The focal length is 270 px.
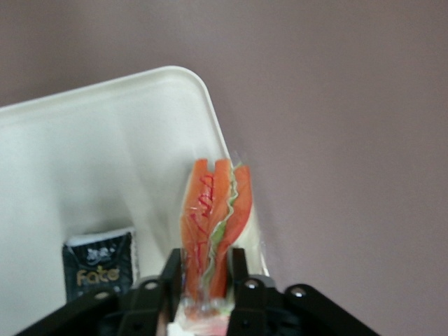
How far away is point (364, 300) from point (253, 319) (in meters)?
0.25

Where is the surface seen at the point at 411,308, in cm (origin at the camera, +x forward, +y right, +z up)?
(27.5, 19.0, -14.5)

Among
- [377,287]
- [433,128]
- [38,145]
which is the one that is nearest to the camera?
[38,145]

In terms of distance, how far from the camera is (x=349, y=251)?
0.27 metres

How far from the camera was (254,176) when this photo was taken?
26.8 cm

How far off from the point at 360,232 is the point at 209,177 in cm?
18.0

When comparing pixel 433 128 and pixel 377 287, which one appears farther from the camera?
pixel 433 128

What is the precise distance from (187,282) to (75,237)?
5.94 inches

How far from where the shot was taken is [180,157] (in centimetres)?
26.0

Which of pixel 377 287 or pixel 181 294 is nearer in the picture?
pixel 181 294

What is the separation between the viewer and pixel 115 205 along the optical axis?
0.25 m

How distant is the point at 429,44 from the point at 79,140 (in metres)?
0.40

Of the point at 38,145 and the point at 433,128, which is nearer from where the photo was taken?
the point at 38,145

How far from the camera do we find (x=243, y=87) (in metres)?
0.28

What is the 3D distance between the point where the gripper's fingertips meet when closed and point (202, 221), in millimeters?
24

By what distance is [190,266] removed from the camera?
0.15m

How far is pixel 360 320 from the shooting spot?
0.27 m

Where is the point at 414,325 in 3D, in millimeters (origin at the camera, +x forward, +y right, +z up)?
(274, 191, -161)

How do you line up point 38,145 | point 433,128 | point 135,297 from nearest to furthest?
1. point 135,297
2. point 38,145
3. point 433,128

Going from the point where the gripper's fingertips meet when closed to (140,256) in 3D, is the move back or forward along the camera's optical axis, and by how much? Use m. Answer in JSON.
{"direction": "forward", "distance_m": 0.090}

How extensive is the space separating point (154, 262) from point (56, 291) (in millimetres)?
86

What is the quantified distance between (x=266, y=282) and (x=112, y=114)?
21.2 centimetres

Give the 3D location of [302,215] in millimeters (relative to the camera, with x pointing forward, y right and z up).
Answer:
(271, 76, -47)

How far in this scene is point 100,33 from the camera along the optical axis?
0.26 meters

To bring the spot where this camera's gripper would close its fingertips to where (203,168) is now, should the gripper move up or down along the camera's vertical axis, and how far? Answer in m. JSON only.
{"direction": "up", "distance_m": 0.053}

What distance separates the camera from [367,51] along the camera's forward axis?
30.1 centimetres

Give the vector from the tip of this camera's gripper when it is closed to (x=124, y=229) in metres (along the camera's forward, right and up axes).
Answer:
(0.078, -0.079, 0.000)
